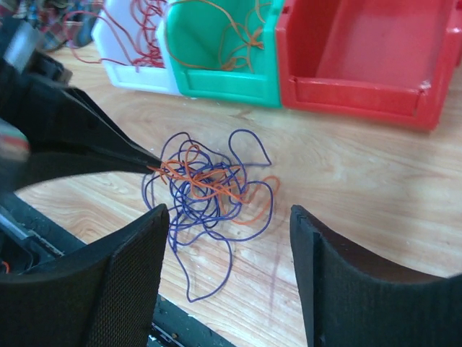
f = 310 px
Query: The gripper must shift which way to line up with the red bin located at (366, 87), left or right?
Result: Pretty sure it's right.
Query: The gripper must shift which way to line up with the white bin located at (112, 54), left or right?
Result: Pretty sure it's left.
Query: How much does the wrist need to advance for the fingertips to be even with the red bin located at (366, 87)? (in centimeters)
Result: About 11.1 centimeters, forward only.
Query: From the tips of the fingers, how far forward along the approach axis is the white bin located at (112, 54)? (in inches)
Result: The white bin located at (112, 54) is 10.4 inches ahead.
